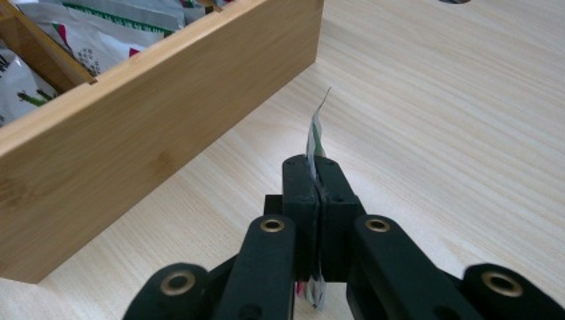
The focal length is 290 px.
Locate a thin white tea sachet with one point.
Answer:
[315, 136]

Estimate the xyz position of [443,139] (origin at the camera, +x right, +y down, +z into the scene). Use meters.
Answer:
(0.111, -0.014, 0.200)

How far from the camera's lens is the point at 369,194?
0.577 feet

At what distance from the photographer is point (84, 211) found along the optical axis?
0.462 ft

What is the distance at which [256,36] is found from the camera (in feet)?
0.538

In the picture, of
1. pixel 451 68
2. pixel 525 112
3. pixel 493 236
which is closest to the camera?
pixel 493 236

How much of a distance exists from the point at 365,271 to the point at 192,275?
37 mm

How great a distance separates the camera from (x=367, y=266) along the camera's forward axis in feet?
0.205

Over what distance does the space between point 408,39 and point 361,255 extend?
252mm

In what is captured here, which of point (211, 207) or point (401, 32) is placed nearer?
point (211, 207)

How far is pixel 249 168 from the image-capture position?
18.3 centimetres

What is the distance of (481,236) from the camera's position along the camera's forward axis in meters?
0.163

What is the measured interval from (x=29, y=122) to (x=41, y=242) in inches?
2.38

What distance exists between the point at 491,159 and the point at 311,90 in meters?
0.132

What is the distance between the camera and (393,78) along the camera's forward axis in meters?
0.231

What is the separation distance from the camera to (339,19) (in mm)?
273

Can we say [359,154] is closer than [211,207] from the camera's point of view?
No

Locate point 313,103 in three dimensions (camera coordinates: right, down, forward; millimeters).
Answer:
(24, -42, 214)
